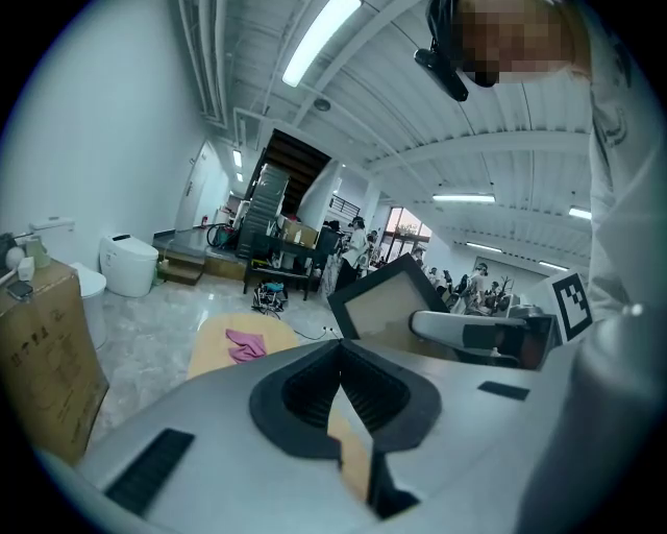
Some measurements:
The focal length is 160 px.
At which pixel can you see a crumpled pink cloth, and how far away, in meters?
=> (247, 345), 0.57 meters
